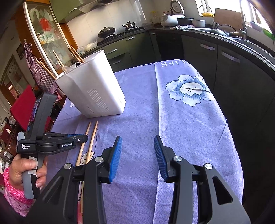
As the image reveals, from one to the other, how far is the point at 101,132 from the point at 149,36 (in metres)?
1.65

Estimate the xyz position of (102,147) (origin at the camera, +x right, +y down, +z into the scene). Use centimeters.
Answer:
(-7.8, 7.5, 22.4)

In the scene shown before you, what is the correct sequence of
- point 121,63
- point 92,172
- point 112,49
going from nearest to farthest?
point 92,172 < point 112,49 < point 121,63

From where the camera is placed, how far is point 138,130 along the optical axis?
22.7 cm

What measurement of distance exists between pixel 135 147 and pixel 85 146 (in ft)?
0.44

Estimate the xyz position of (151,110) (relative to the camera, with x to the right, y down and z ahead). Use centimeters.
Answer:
(3.5, -0.8, 25.2)

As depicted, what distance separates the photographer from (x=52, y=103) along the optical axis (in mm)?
139

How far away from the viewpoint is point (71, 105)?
0.42 m

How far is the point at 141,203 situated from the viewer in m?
0.13

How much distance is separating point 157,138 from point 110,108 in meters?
0.17

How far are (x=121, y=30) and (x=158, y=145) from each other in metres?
2.23

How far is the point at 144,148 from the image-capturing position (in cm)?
19.4

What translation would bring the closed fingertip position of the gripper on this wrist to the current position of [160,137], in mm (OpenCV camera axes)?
(45, 8, 69)

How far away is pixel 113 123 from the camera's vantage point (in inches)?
10.29

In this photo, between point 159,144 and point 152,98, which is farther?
point 152,98

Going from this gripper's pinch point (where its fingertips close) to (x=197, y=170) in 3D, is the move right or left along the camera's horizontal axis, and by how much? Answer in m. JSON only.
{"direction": "right", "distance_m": 0.048}

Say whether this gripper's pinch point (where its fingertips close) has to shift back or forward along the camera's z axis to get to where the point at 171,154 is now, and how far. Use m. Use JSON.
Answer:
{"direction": "back", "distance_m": 0.043}

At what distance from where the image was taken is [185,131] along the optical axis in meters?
0.19

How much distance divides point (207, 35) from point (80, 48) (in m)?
1.86

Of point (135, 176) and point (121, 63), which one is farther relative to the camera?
point (121, 63)

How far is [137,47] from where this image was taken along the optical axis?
1415 millimetres

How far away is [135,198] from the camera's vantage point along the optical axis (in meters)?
0.13

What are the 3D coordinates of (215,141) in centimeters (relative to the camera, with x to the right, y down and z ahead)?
(14.6, 5.2, 15.2)

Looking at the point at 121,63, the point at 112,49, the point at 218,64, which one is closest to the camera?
the point at 218,64

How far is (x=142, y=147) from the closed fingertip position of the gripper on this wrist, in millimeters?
74

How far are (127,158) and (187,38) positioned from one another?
868 millimetres
